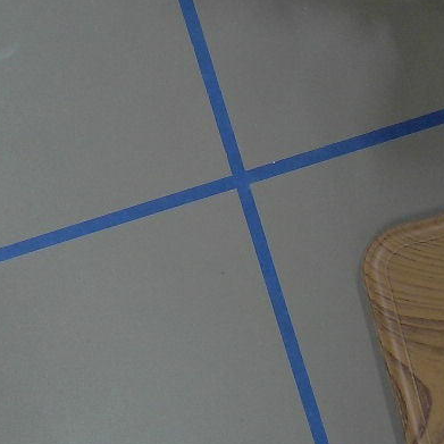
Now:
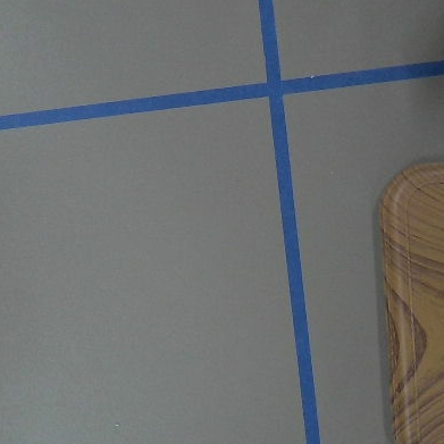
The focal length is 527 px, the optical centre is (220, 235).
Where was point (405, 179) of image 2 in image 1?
[381, 246]
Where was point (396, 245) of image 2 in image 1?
[385, 310]
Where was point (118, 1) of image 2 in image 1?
[77, 125]
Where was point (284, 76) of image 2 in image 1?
[247, 166]
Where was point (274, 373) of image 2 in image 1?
out of view
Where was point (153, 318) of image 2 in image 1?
[166, 418]
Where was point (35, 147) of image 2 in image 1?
[24, 275]
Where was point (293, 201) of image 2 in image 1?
[278, 283]
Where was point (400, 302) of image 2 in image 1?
[398, 364]
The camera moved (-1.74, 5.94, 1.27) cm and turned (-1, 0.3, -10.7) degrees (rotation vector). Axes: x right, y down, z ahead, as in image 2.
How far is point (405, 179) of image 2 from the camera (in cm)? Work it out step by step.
Match in image 1: (381, 246)
Lens distortion: small
Without the rotation = (381, 246) rotated by (1, -0.3, 10.7) degrees = (374, 266)
Shift in y = 266 - 179 = 87 px
Pixels from centre = 266 - 235 = 31 px
Depth = (focal length * move down - pixels from centre * move ahead) / shift = (527 * 5.94 - 31 * 1.27) / 87 = (3130.38 - 39.37) / 87 = 3091.01 / 87 = 35.5 cm
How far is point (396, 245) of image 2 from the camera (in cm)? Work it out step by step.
Match in image 1: (385, 310)
Lens distortion: small
Without the rotation = (385, 310) rotated by (1, -0.3, 10.7) degrees = (366, 329)
Shift in y = 329 - 245 = 84 px
Pixels from centre = 329 - 235 = 94 px
Depth = (focal length * move down - pixels from centre * move ahead) / shift = (527 * 5.94 - 94 * 1.27) / 84 = (3130.38 - 119.38) / 84 = 3011 / 84 = 35.8 cm
